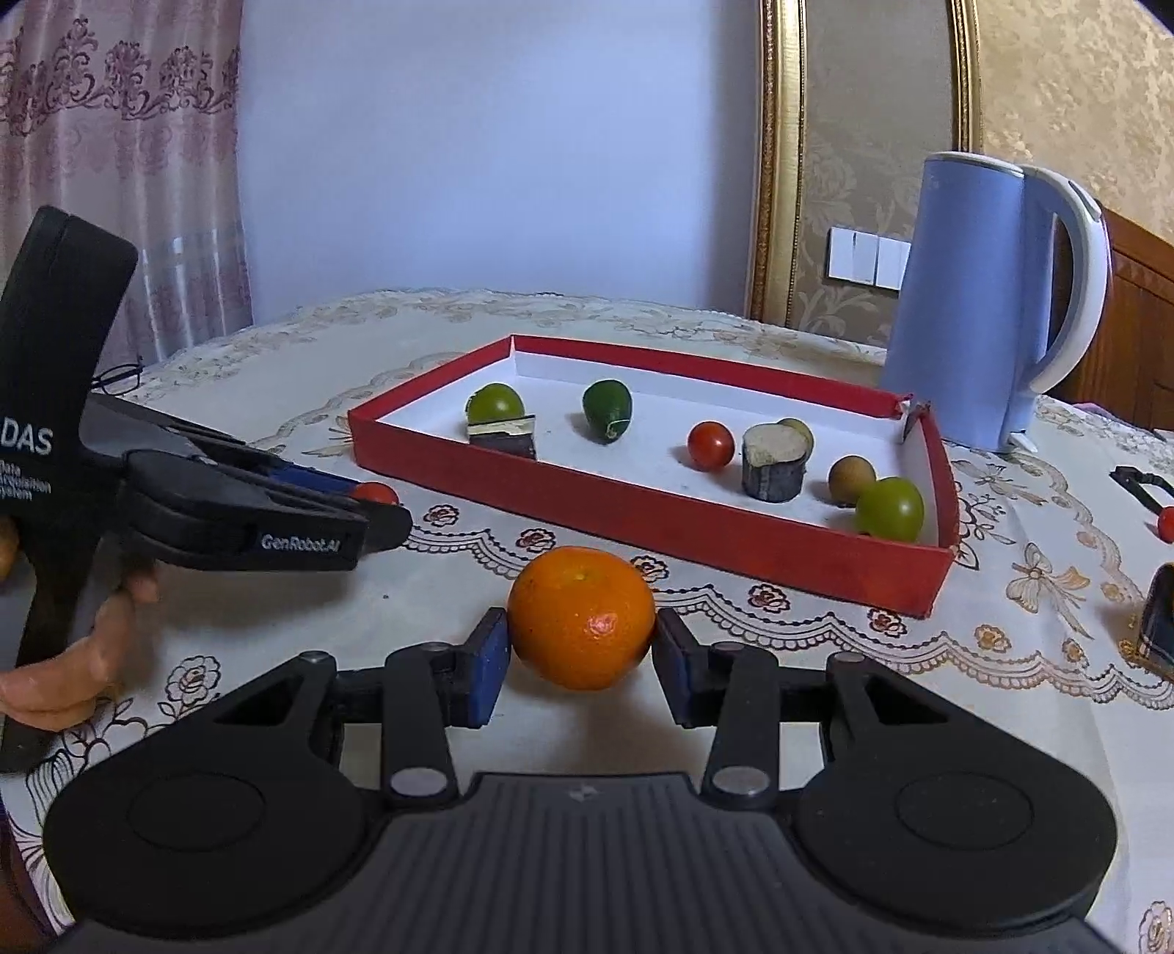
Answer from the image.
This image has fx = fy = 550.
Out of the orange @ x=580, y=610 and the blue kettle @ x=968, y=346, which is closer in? The orange.
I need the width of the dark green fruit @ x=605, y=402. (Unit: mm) Approximately 29 mm.
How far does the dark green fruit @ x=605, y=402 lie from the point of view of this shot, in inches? Approximately 12.8 in.
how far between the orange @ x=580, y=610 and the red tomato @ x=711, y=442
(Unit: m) Approximately 0.192 m.
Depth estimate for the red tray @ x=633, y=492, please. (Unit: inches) Approximately 8.9 in.
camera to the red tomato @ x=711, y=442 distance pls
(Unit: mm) Approximately 296 mm.
